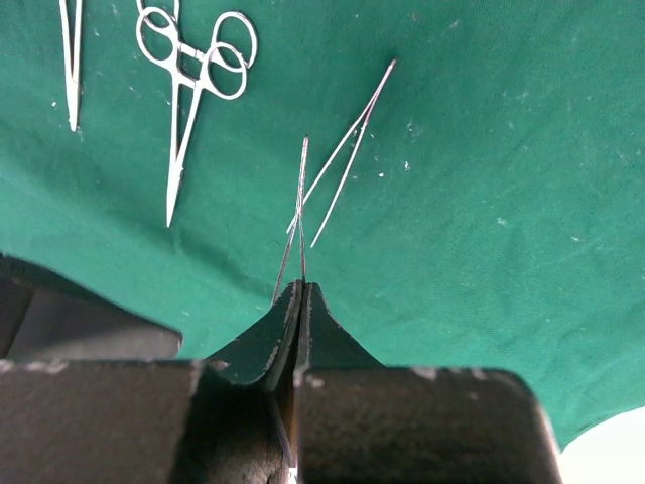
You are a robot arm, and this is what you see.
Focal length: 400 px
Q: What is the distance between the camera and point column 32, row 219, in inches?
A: 15.0 inches
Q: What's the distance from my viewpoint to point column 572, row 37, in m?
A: 0.171 metres
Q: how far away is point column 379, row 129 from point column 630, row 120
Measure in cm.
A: 11.8 centimetres
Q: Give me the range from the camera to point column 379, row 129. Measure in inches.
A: 8.8 inches
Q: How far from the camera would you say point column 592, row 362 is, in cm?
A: 26.9 centimetres
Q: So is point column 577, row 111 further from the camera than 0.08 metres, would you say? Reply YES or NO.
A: YES
